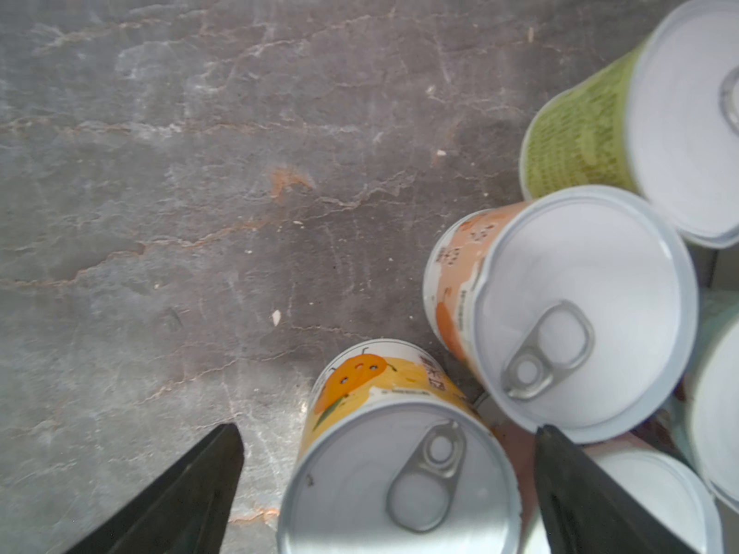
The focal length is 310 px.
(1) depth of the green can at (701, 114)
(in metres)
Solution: approx. 0.092 m
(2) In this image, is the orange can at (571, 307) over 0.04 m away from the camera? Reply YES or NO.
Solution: YES
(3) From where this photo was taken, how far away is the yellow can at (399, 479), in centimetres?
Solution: approx. 9.3 cm
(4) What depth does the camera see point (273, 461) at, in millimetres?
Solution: approx. 154 mm
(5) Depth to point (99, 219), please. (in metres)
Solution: approx. 0.139 m
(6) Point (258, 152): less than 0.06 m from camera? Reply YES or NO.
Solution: NO
